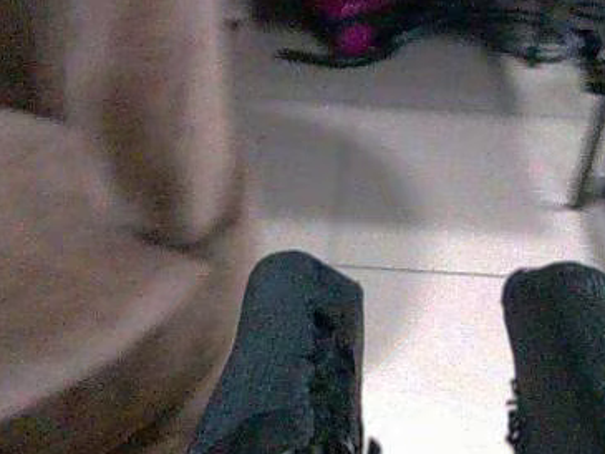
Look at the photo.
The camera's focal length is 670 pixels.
> Compute the depth of the spot at pixel [206, 232] in camera coordinates. Give it in cm.
About 74.7 cm from the camera.
> What depth would a depth sensor at the camera report for the spot at pixel [52, 367]? Give it in cm.
63.0 cm from the camera.
> How far does the camera sit from the spot at pixel [77, 390]? Give it in cm.
The depth is 63.5 cm.
> From this vantage point, how far off is the spot at pixel [266, 403]? Give it in cm.
The depth is 6.4 cm.
